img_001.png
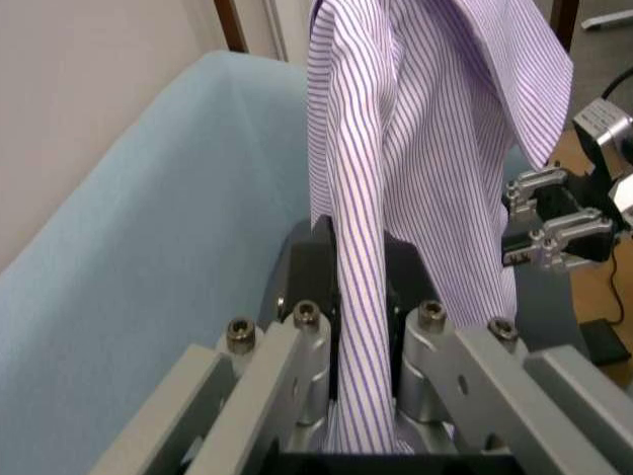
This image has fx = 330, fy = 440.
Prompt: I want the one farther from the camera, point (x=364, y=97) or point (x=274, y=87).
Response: My answer is point (x=274, y=87).

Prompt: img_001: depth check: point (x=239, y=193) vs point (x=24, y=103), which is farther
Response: The farther one is point (x=239, y=193).

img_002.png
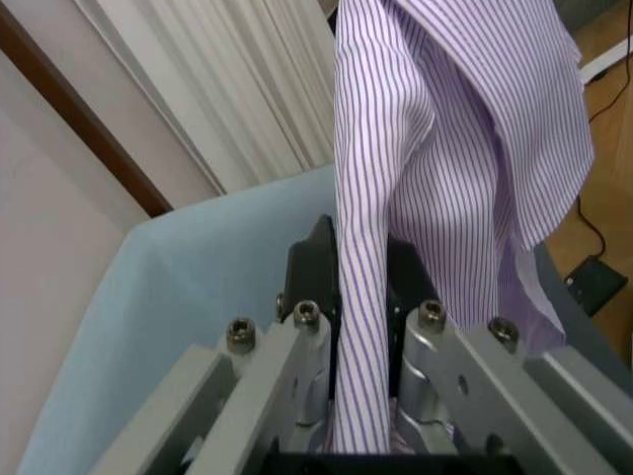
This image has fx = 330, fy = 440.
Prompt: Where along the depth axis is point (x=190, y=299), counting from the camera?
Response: Roughly 67.6 cm from the viewpoint.

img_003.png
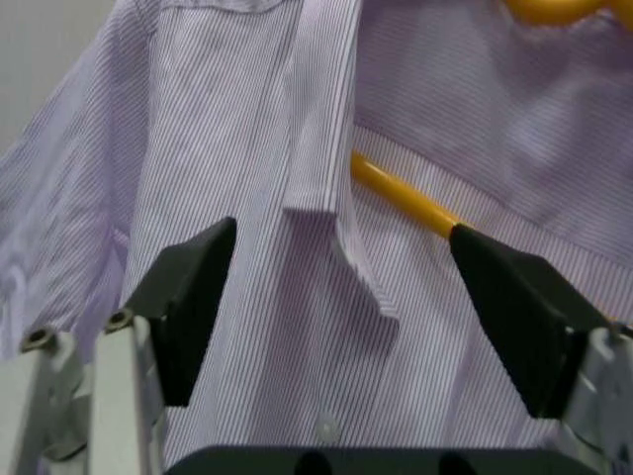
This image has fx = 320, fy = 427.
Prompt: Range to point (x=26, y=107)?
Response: Estimated at 38.1 cm.

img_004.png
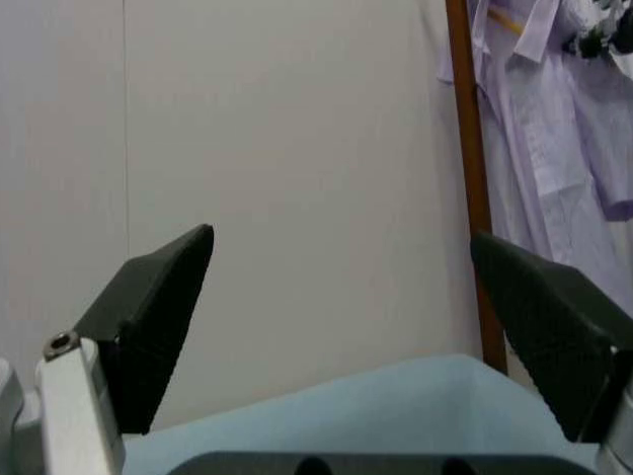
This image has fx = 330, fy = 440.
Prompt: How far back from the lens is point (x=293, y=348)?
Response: Point (x=293, y=348) sits about 58.4 cm away.

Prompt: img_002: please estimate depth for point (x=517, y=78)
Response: Somewhere near 14.5 cm.

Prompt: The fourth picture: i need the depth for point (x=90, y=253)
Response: The camera is 44.3 cm from point (x=90, y=253).

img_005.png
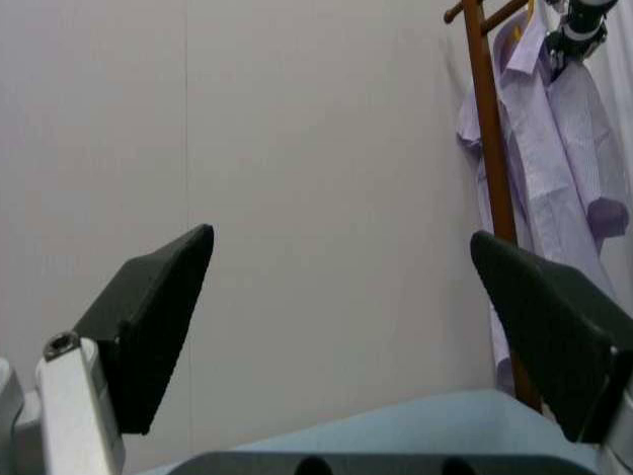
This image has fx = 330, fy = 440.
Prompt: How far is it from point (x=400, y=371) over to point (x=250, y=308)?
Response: 34.0 cm or so.

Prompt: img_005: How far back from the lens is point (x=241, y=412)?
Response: Close to 55.3 cm.

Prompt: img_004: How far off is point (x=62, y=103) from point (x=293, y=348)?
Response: About 44.4 cm, straight-line.

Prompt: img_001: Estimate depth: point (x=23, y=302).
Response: I'd say 38.8 cm.

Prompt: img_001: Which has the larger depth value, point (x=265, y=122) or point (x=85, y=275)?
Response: That's point (x=265, y=122).

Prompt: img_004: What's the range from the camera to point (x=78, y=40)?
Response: It's 46.4 cm away.

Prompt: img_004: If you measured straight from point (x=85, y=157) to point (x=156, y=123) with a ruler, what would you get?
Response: Around 10.4 cm.

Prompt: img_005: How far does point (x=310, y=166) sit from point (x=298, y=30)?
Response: Estimated: 23.0 cm.

